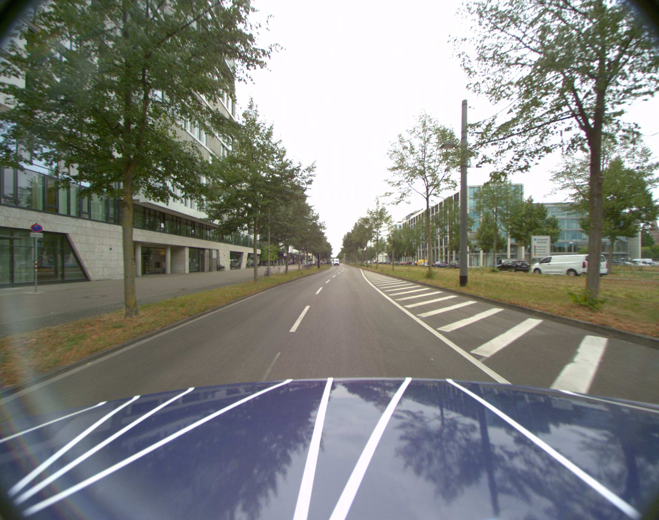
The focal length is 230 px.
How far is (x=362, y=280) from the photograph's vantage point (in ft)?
62.6

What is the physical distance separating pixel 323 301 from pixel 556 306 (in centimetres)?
773

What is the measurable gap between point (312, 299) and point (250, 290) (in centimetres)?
427

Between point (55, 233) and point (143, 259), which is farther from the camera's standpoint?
point (143, 259)

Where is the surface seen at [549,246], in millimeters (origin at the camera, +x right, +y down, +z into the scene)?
(28705, -2124, 30360)

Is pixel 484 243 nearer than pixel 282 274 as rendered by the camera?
No

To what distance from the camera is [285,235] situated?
22660mm

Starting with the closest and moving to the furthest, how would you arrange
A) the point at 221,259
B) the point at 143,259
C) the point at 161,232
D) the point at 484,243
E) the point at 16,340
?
the point at 16,340 → the point at 161,232 → the point at 143,259 → the point at 221,259 → the point at 484,243

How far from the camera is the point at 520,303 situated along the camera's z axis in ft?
24.0

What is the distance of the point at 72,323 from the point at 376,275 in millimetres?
21110

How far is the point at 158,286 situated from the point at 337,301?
1374 centimetres

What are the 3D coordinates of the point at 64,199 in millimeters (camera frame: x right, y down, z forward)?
(-18715, -4406, 16282)

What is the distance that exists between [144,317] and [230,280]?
1481cm

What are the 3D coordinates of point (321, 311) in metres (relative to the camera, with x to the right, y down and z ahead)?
(-0.30, 1.61, 7.65)

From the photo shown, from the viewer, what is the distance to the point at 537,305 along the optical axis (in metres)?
6.75

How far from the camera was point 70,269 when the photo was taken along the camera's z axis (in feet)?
54.8

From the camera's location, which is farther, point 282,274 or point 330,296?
point 282,274

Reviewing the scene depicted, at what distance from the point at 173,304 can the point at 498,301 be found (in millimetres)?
11599

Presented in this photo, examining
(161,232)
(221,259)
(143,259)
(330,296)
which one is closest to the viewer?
(330,296)

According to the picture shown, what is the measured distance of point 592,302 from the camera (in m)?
5.76

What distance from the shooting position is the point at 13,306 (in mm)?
9075

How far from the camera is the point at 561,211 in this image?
54.5 ft

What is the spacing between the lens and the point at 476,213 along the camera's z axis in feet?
90.3
